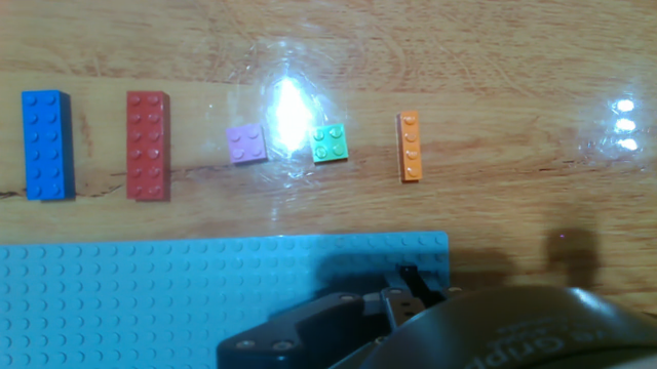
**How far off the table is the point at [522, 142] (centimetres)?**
Its height is 0.0 cm.

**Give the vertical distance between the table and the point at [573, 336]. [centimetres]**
Its height is 14.4 cm.

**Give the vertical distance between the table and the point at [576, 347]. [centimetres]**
Its height is 14.7 cm.

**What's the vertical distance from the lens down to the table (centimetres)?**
The camera is at 22.1 cm.

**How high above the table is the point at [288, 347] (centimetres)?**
Its height is 11.5 cm.

